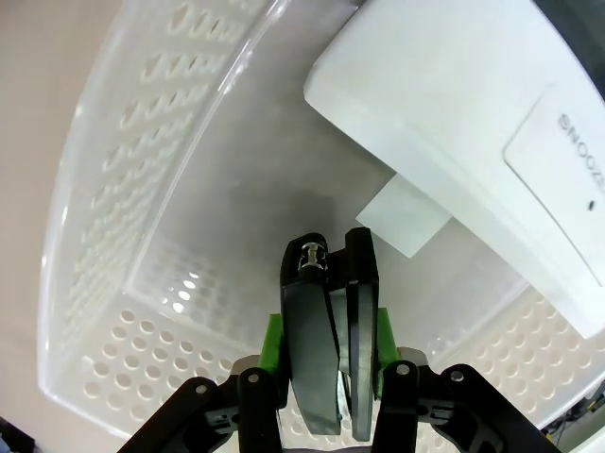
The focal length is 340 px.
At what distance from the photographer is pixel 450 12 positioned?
0.295ft

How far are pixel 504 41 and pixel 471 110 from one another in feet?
0.101

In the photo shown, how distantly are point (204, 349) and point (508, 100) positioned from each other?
195 mm

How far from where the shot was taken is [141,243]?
0.158 m

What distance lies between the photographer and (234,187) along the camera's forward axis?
14.7 cm

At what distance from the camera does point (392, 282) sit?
174 mm

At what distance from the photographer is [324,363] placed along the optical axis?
0.123 m

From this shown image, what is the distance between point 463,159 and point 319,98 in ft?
0.185

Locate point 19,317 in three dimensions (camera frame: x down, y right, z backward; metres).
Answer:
(0.055, -0.216, -0.184)

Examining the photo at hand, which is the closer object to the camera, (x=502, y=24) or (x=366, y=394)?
(x=502, y=24)

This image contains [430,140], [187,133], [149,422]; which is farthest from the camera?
[187,133]

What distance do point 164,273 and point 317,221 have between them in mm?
85

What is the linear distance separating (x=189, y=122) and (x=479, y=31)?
0.115 m

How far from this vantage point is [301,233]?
160 mm

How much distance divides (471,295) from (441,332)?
0.031m

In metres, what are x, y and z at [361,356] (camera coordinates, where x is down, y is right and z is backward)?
(0.041, 0.019, -0.120)

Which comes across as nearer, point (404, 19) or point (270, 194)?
point (404, 19)

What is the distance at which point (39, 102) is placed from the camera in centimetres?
11.7

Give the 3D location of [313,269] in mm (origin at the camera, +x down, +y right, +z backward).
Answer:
(9, 1, -115)

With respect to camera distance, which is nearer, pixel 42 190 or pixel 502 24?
pixel 502 24

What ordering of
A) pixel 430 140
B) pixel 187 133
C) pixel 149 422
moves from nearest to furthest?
pixel 149 422, pixel 430 140, pixel 187 133

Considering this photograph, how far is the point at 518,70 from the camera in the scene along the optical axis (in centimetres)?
9.7

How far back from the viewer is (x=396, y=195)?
150 mm
